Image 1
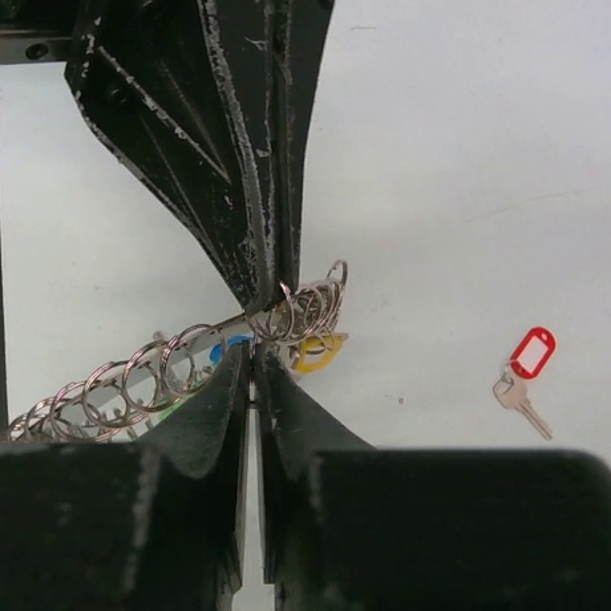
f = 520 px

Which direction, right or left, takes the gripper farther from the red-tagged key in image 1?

left

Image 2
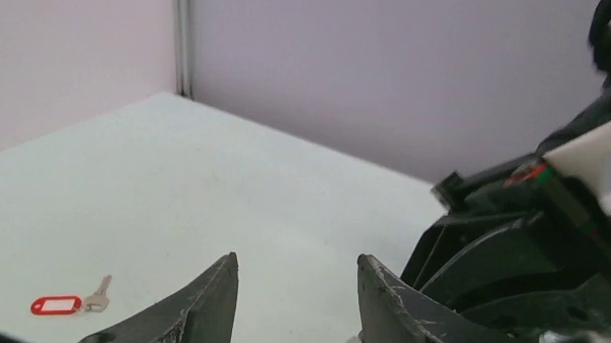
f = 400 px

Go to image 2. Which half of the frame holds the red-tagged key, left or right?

left

